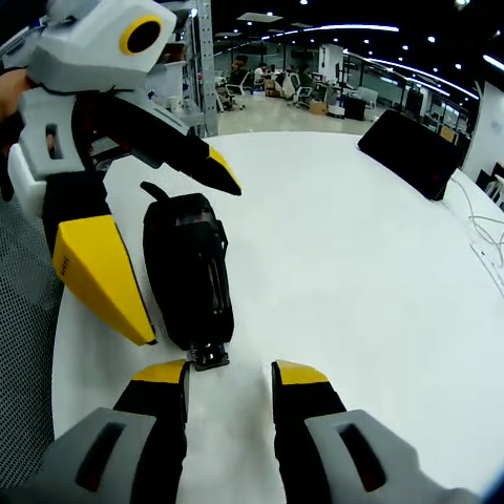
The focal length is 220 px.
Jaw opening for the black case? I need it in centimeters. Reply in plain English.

I'd put it at 4.7 cm.

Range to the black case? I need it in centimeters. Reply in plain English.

I'd say 11.9 cm.

